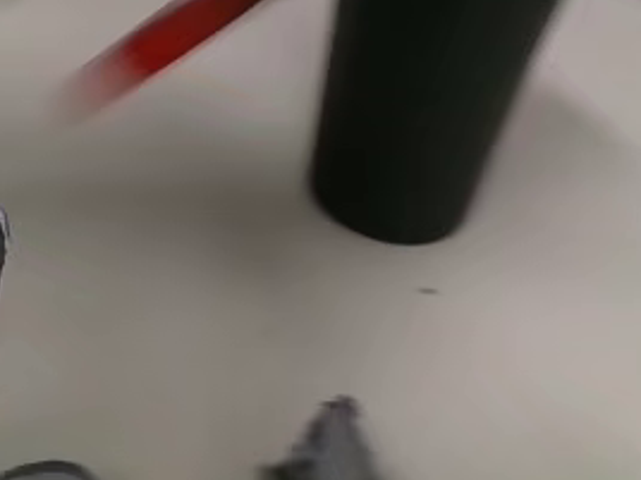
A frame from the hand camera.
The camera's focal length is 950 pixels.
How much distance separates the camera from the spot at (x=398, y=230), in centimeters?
31.8 centimeters
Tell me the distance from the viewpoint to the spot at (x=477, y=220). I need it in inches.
13.3 inches
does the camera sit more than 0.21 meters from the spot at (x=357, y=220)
Yes
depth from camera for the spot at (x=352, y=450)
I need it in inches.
8.7 inches
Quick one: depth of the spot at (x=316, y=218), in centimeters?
32.7 centimeters
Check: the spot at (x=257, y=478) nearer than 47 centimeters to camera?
Yes
